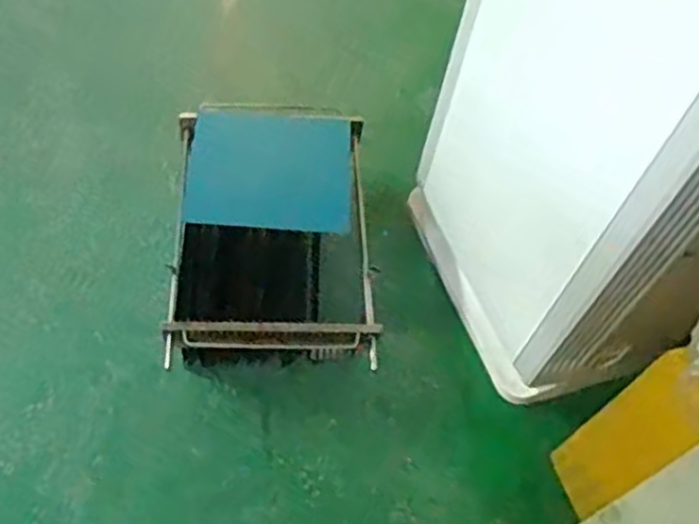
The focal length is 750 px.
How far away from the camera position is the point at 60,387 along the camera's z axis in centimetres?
156.1

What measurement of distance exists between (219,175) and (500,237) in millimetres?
609

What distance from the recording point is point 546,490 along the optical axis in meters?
1.607

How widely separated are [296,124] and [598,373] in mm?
860

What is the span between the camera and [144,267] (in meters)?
1.706

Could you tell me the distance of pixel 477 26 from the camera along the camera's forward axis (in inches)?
54.64

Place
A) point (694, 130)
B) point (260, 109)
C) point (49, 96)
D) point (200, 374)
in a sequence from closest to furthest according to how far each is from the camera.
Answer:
point (694, 130), point (200, 374), point (260, 109), point (49, 96)

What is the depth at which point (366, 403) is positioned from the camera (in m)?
1.597

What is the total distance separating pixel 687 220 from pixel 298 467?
0.878 metres

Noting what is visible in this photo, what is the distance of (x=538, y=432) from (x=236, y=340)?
68.5cm

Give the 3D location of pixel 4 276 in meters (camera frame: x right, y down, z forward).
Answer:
(-0.821, 0.034, 1.704)

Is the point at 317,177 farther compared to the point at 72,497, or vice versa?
the point at 317,177

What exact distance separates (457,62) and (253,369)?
0.766m

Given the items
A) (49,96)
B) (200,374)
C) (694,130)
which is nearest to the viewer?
(694,130)

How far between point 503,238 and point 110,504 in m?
0.959

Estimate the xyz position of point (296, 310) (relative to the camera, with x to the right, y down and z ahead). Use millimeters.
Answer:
(-120, 103, 1615)

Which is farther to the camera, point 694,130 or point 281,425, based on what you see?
point 281,425

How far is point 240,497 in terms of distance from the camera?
150.8 cm

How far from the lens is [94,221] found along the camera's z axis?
178.1 cm

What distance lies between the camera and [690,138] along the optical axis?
97.9 centimetres

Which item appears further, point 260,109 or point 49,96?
point 49,96

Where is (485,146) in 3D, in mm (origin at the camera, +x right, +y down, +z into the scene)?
(266, -232, 1528)

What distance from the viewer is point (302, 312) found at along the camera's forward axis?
5.318 ft
